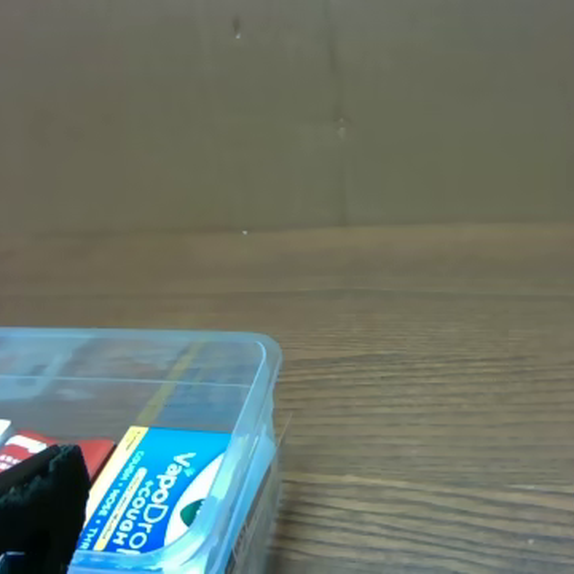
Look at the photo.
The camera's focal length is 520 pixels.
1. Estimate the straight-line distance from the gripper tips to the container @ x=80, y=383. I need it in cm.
27.6
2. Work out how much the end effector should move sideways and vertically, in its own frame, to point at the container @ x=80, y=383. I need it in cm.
15.5 left, then 11.9 down
